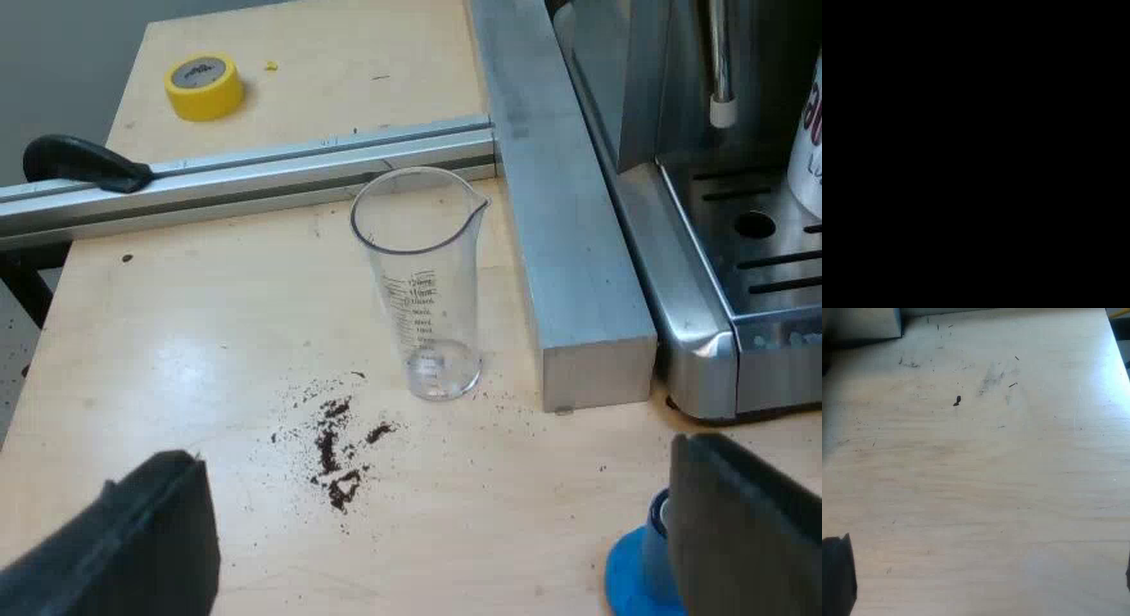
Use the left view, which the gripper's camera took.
(1) Is the black clamp handle at <77, 161> more than 39mm in width? Return a boolean.
Solution: false
(2) Need the black clamp handle at <77, 161>'s length. Give it in mm.
Solution: 87mm
(3) closer one? the blue tamper at <632, 578> / the black clamp handle at <77, 161>
Solution: the blue tamper
(4) I want the one farther from the camera, the thinner rail at <256, 174> or the steam wand at <724, 72>.
Solution: the thinner rail
